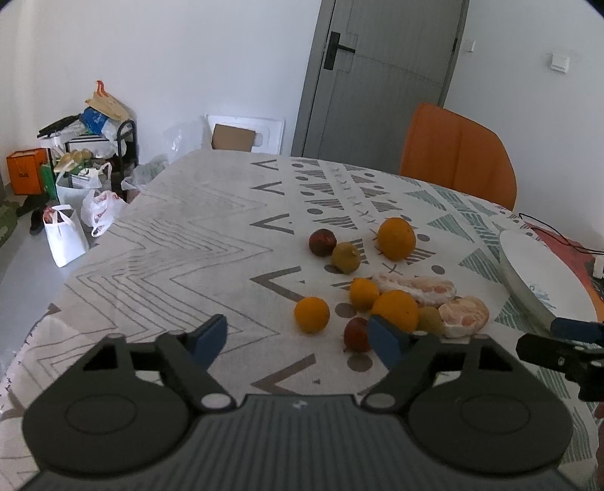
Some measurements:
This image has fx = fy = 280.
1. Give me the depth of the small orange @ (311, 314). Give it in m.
Looks like 0.189 m.
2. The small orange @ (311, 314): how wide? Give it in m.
About 0.026 m.
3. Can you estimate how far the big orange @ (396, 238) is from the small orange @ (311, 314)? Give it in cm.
Roughly 13.1 cm in a straight line.
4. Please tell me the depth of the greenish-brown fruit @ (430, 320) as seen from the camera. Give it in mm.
The greenish-brown fruit @ (430, 320) sits about 198 mm away.
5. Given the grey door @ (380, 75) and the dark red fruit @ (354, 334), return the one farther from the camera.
That would be the grey door.
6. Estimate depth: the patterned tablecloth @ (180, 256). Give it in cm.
The patterned tablecloth @ (180, 256) sits about 22.7 cm away.
